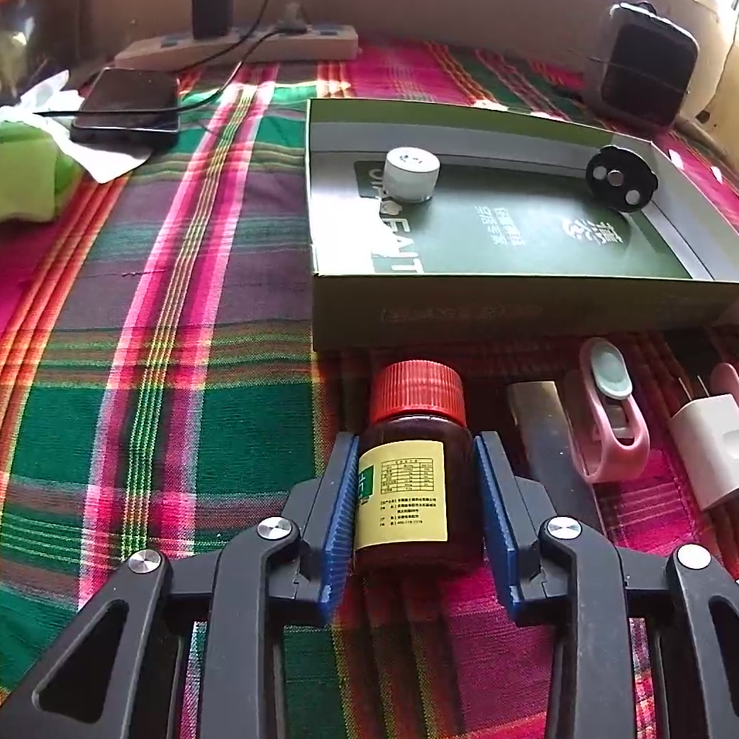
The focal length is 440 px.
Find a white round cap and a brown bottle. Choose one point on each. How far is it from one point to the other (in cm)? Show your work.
White round cap: pixel (412, 174), depth ≈ 20.1 cm
Brown bottle: pixel (415, 468), depth ≈ 9.6 cm
Offset in the image plane ≈ 10.7 cm
Depth offset = 20.1 − 9.6 = 10.5 cm
Straight-line distance = √(offset in the image plane² + depth offset²) = √(10.7² + 10.5²) = 15.0 cm
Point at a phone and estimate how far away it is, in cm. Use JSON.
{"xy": [128, 108], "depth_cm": 22.0}
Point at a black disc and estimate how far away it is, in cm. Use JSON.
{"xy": [621, 179], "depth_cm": 23.7}
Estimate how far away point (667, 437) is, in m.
0.149
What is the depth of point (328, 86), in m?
0.311
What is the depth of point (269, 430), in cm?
12.9
